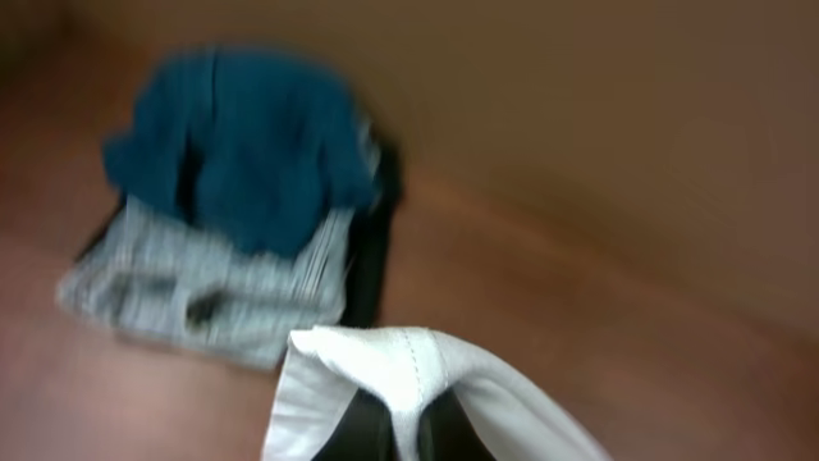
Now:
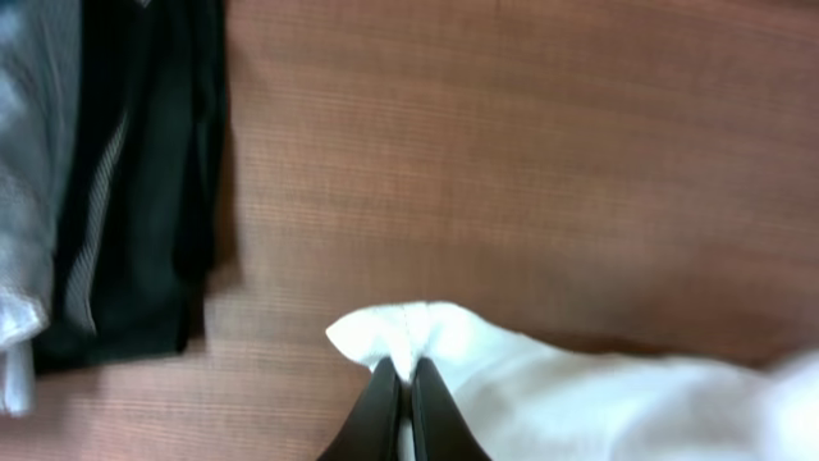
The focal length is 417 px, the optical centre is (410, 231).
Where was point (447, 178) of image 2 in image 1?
[474, 312]
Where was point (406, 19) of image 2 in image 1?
[468, 238]
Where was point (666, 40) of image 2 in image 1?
[582, 274]
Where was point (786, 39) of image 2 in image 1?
[637, 286]
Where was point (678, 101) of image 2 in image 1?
[584, 303]
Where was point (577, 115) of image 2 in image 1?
[536, 298]
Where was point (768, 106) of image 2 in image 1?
[625, 315]
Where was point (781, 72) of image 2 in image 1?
[633, 301]
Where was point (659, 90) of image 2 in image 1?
[576, 296]
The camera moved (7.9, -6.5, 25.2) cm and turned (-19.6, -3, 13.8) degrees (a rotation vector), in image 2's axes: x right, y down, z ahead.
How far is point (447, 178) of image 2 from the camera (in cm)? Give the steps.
Same point in image 1: (474, 312)
Lens distortion: small
With the camera's turn undone = (474, 312) rotated by (19.6, 3, -13.8) degrees = (497, 149)
Shift in x = 497 - 447 = 50 px
Pixels from centre = 497 - 410 = 87 px
Depth = (focal length * move right - pixels from centre * move ahead) / shift = (417 * 7.9 - 87 * 25.2) / 50 = (3294.3 - 2192.4) / 50 = 1101.9 / 50 = 22.0 cm
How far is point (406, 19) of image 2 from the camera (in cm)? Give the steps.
Same point in image 1: (468, 238)
Lens distortion: small
With the camera's turn undone = (468, 238) rotated by (19.6, 3, -13.8) degrees = (477, 73)
Shift in x = 477 - 406 = 71 px
Pixels from centre = 477 - 410 = 67 px
Depth = (focal length * move right - pixels from centre * move ahead) / shift = (417 * 7.9 - 67 * 25.2) / 71 = (3294.3 - 1688.4) / 71 = 1605.9 / 71 = 22.6 cm
